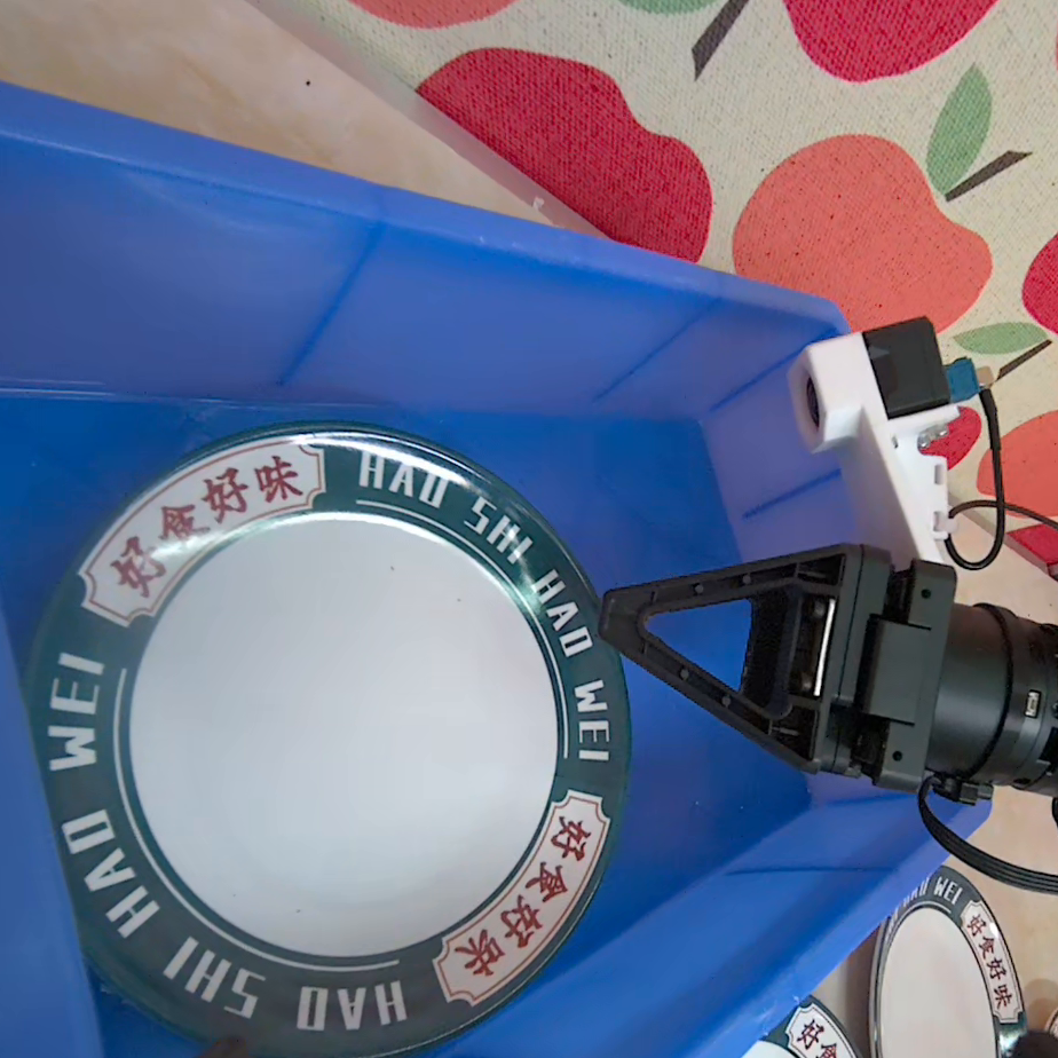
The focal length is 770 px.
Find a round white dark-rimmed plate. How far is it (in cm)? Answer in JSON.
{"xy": [326, 703], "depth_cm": 24.7}
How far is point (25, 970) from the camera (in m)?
0.120
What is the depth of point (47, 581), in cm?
21.1
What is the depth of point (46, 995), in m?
0.121
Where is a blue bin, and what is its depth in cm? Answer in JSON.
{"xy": [105, 287], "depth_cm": 19.1}
